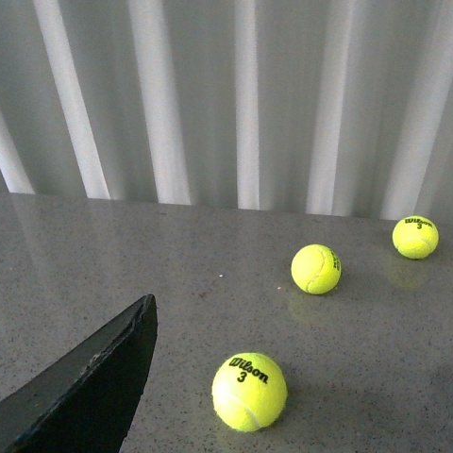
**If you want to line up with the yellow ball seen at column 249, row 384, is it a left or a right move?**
Left.

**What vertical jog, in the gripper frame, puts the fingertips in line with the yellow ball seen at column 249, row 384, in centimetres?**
Down 20.5cm.

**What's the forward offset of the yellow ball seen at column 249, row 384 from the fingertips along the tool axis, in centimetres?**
13.6cm.

